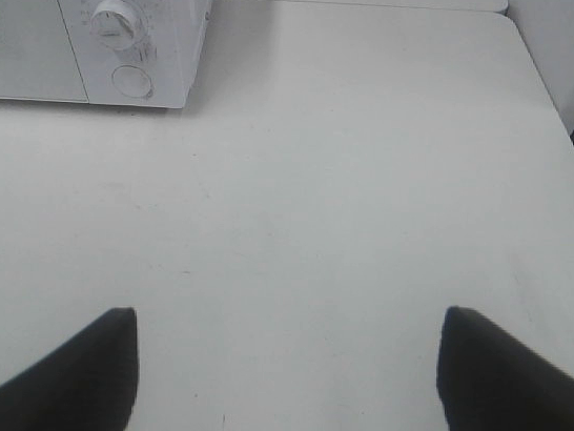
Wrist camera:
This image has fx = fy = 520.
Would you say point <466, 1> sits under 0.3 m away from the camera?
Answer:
No
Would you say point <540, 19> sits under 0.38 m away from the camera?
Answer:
No
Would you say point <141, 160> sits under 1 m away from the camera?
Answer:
Yes
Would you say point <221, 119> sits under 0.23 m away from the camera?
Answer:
No
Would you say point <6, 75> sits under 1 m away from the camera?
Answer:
Yes
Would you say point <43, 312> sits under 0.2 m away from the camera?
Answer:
No
